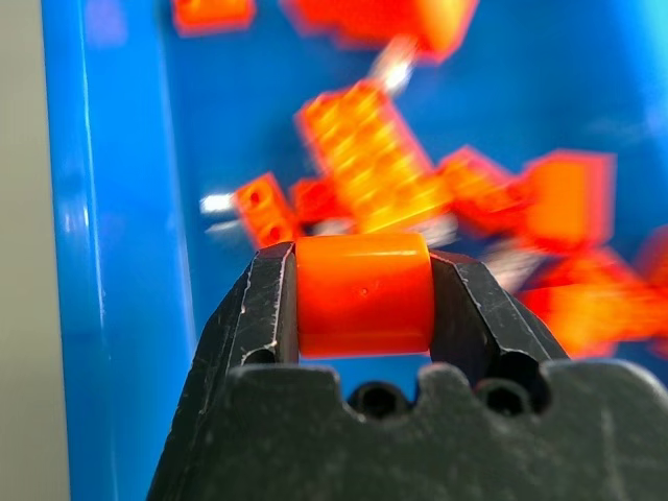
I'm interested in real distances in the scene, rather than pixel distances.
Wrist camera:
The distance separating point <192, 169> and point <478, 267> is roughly 4.7 in.
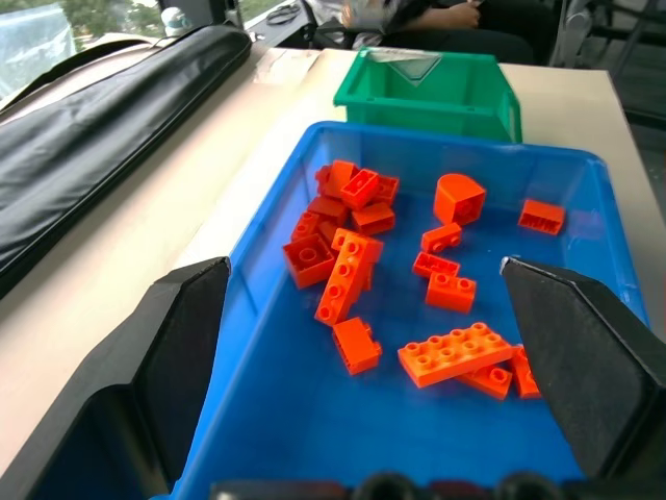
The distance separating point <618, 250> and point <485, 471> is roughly 5.5 in.
